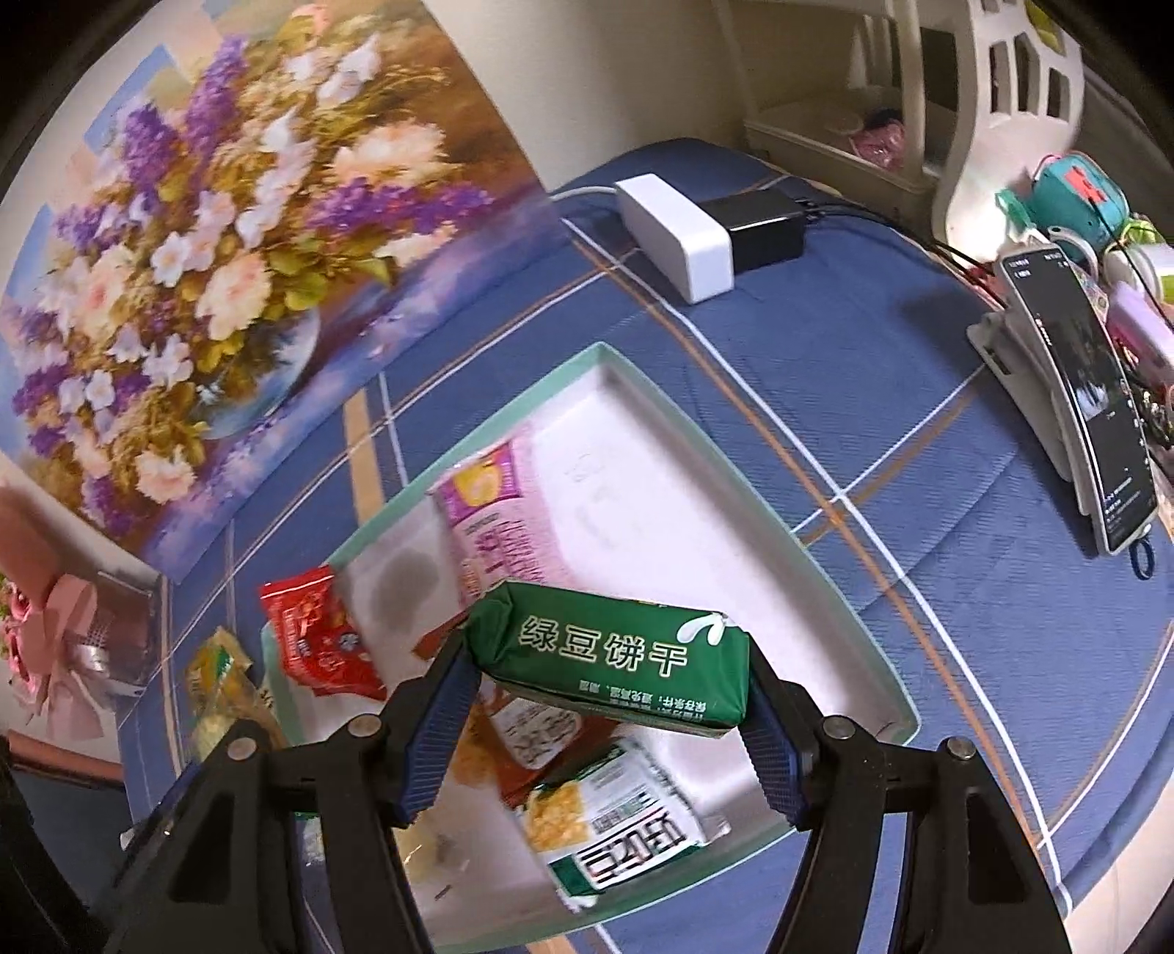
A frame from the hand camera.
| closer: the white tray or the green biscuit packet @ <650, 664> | the green biscuit packet |
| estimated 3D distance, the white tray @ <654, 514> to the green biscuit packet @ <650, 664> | 12.4 cm |
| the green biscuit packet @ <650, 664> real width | 2.7 cm |
